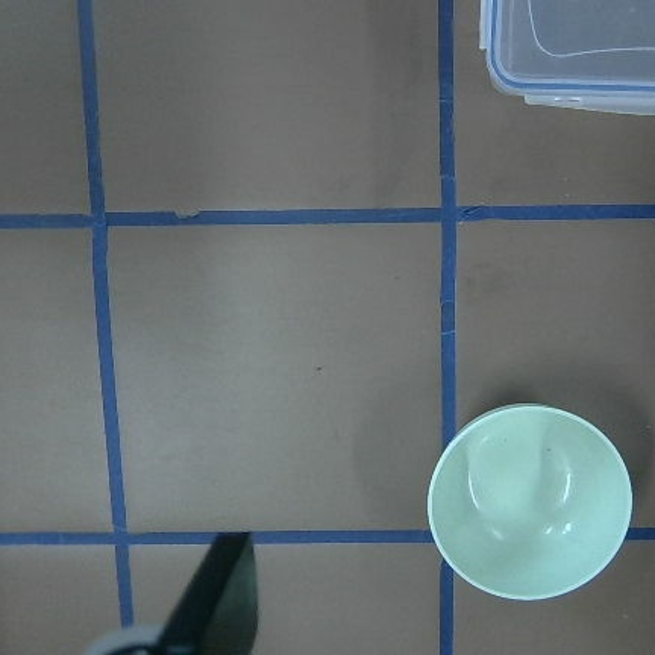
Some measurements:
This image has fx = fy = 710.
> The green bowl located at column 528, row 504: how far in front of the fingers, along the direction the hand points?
Around 34 cm forward.
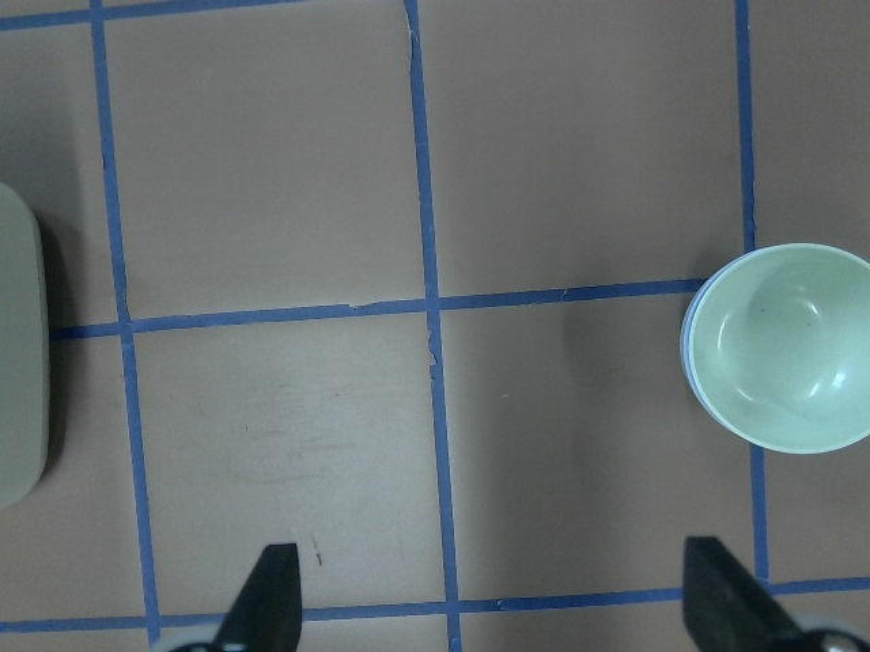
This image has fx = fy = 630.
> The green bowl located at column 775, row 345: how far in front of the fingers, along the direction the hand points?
Around 31 cm forward.
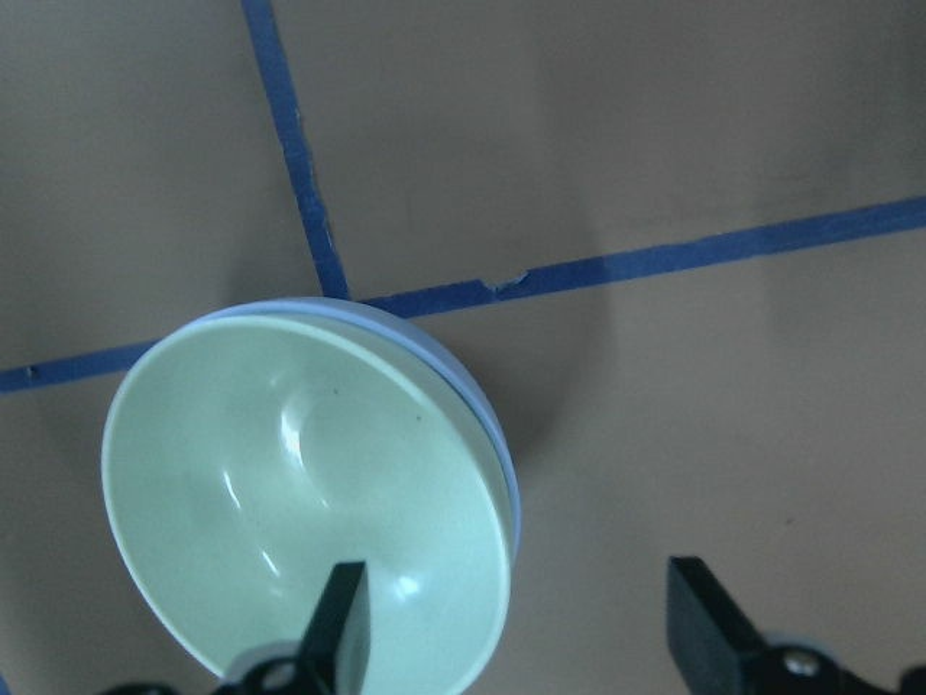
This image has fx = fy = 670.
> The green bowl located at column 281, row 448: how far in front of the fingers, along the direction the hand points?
Around 11 cm forward.
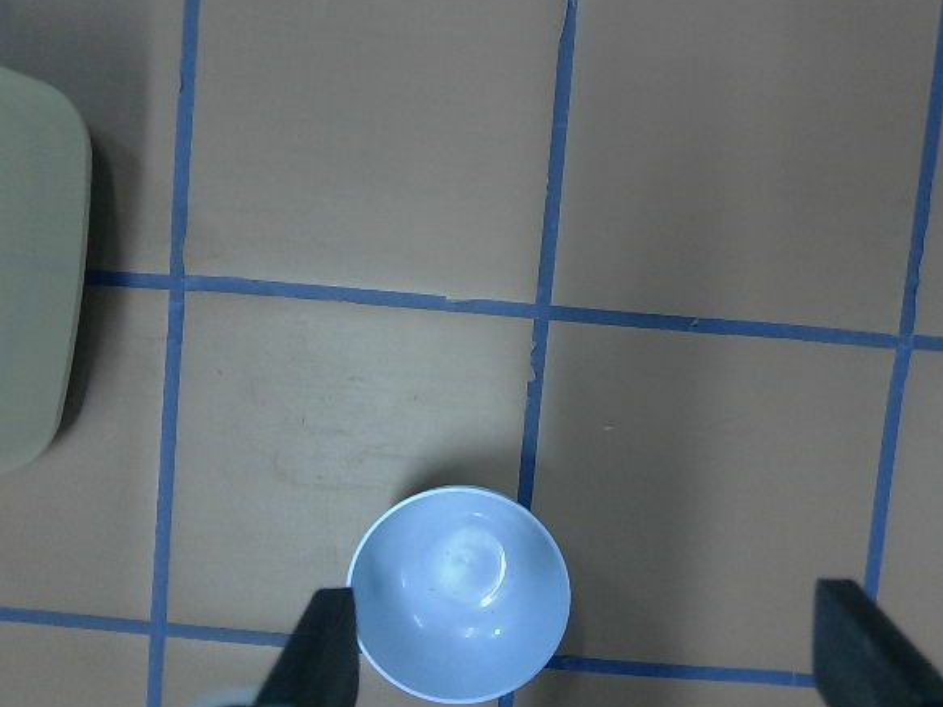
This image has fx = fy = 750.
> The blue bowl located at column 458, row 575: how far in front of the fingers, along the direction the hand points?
Around 33 cm forward.
